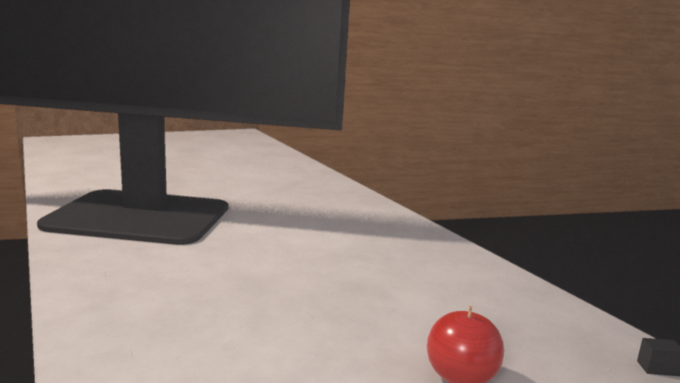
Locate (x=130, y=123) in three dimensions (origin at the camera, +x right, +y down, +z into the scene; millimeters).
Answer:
(-286, -93, 764)

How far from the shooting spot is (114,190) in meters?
0.875

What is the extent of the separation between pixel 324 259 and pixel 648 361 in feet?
1.175

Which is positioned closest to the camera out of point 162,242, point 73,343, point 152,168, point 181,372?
point 181,372

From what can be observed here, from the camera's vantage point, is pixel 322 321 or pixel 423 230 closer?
pixel 322 321

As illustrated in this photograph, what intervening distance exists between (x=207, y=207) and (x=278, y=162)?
0.344 meters

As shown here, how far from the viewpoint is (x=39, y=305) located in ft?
1.789

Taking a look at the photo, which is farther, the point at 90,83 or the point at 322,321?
the point at 90,83

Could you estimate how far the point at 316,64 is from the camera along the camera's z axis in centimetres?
70.6

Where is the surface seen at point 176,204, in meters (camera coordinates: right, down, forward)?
(-0.242, 0.019, 0.830)

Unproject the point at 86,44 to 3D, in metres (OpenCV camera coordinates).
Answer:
(-0.329, -0.191, 0.730)

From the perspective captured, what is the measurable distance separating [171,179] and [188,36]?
0.341 m

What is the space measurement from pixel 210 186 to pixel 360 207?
0.865 feet

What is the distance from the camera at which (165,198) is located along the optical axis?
31.99 inches

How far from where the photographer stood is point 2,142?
251.4cm

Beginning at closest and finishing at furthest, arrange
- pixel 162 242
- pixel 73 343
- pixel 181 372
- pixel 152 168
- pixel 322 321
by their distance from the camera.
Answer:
pixel 181 372 → pixel 73 343 → pixel 322 321 → pixel 162 242 → pixel 152 168

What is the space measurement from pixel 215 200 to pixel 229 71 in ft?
0.731

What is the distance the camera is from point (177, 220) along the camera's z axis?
763 millimetres

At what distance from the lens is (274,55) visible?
709 millimetres

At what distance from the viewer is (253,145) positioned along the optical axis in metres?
1.290

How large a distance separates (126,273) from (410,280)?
0.320m

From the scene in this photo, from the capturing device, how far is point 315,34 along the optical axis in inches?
27.40
